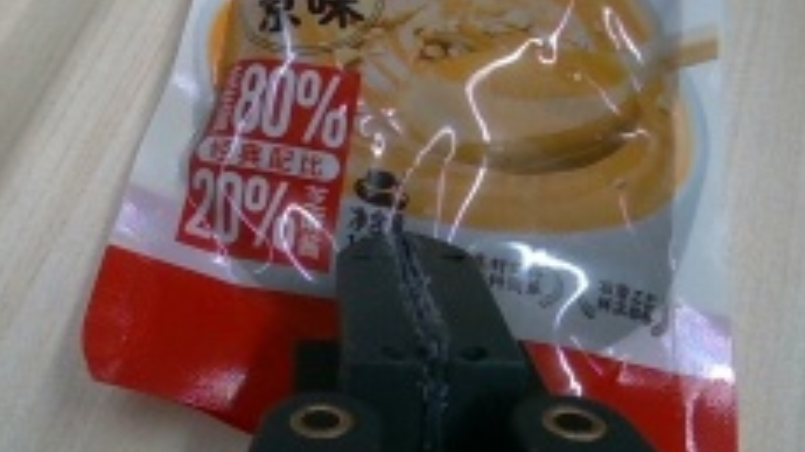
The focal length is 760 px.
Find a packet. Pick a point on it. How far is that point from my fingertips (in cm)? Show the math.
Where the fingertips would meet: pixel (397, 303), depth ≈ 11.4 cm
Packet: pixel (442, 82), depth ≈ 11.1 cm
Ahead = object depth - fingertip depth = 11.1 - 11.4 = -0.3 cm
Right of the fingertips ≈ 0.6 cm
Down from the fingertips ≈ -3.2 cm
Distance = √(ahead² + right² + down²) = √((-0.3)² + 0.6² + (-3.2)²) = 3.3 cm
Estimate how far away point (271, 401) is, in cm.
9.6
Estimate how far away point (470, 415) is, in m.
0.074
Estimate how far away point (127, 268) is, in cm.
10.7
